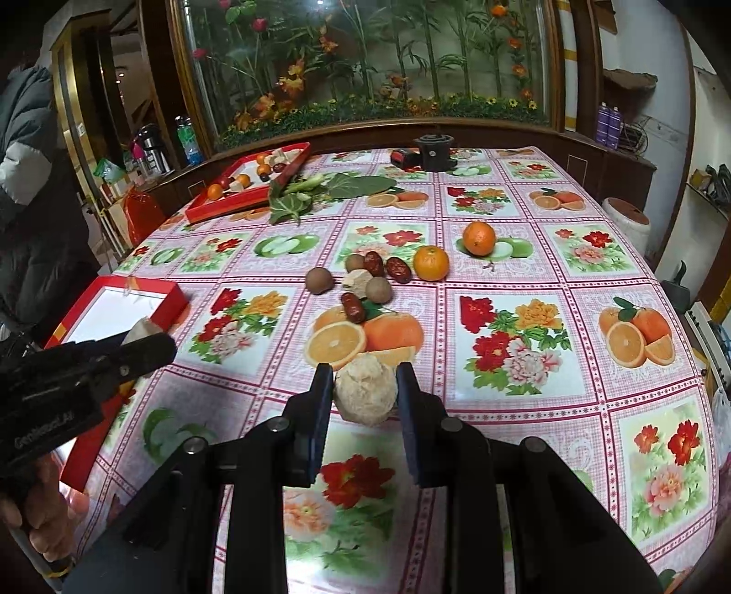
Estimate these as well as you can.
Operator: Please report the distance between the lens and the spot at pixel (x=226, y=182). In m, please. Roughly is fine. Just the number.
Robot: 0.54
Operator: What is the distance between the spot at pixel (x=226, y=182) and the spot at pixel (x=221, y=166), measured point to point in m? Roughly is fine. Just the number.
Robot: 0.96
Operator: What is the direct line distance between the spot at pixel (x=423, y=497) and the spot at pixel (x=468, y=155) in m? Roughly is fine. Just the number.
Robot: 0.59
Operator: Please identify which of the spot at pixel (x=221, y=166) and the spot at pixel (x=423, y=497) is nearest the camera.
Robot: spot at pixel (x=423, y=497)
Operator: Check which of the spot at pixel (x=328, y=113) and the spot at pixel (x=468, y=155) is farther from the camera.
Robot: spot at pixel (x=328, y=113)
